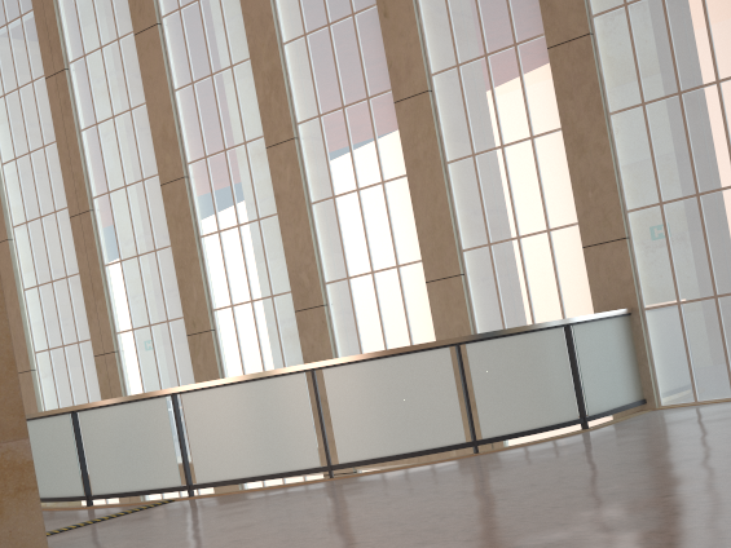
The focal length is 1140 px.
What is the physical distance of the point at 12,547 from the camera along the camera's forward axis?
12.3 m

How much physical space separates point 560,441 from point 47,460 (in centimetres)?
913

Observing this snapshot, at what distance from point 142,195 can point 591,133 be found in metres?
11.2

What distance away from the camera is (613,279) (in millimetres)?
19952

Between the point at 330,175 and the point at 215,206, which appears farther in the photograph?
the point at 215,206

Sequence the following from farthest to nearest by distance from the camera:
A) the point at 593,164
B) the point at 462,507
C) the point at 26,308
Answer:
the point at 26,308, the point at 593,164, the point at 462,507

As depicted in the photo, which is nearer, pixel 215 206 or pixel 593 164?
pixel 593 164

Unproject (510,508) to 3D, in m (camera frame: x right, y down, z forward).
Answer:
(1.40, 2.28, 11.10)

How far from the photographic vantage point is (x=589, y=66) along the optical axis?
20.1 metres

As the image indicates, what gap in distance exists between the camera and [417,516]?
38.0 feet

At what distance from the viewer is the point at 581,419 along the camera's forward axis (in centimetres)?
1787

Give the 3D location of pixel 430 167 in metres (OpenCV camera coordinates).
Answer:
(1.20, -1.99, 21.99)

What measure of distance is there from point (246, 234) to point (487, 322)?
20.2ft

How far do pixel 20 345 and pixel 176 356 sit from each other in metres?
5.68

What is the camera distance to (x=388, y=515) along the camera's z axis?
12034 millimetres

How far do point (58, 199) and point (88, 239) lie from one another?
161 centimetres

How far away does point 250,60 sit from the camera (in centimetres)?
2447

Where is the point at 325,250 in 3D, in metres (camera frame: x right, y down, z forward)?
(-0.83, -0.48, 23.70)

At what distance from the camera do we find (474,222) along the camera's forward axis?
2165 centimetres

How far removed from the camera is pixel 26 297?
29.5m

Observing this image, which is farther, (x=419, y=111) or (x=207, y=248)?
(x=207, y=248)

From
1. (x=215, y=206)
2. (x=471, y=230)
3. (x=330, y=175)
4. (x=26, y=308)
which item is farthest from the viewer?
(x=26, y=308)

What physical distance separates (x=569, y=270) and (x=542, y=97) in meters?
3.08
